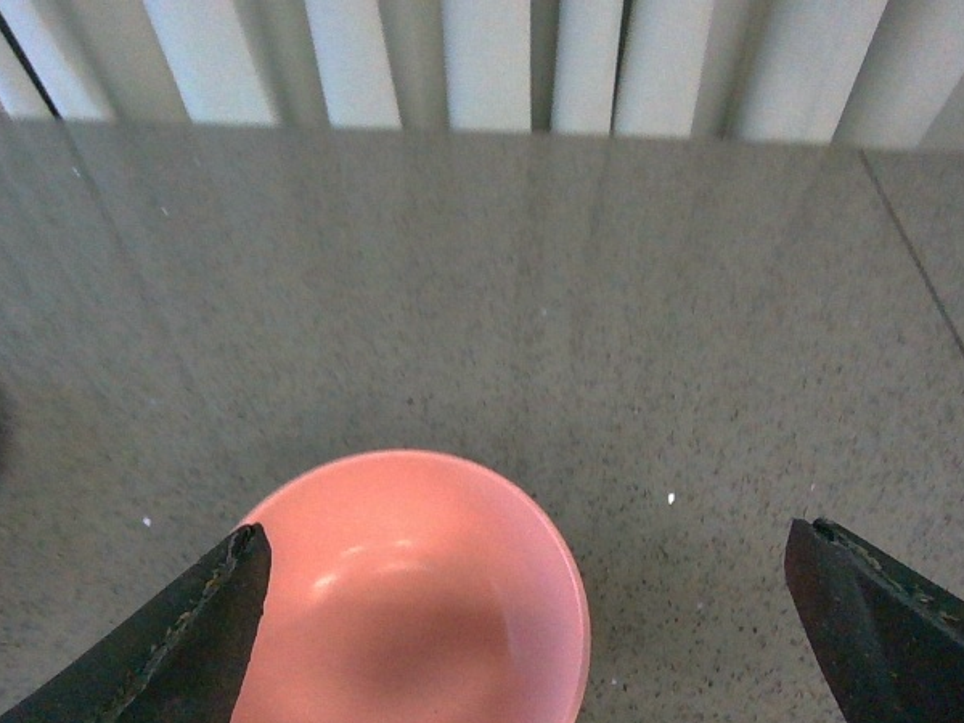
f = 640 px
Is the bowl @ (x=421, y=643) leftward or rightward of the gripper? left
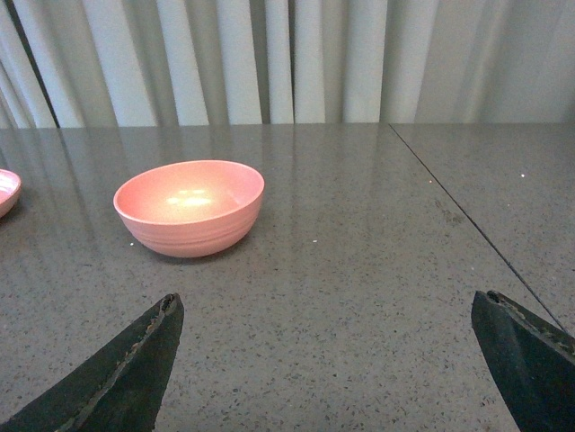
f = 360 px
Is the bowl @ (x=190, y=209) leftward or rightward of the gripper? left
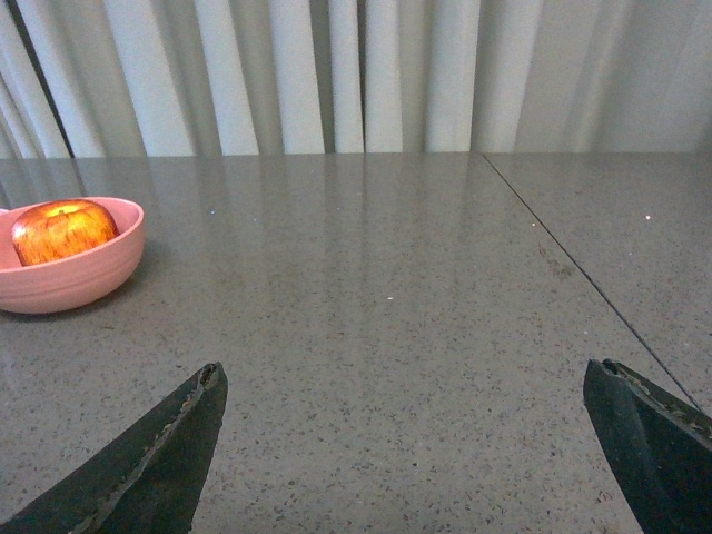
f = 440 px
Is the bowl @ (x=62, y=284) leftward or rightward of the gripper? left
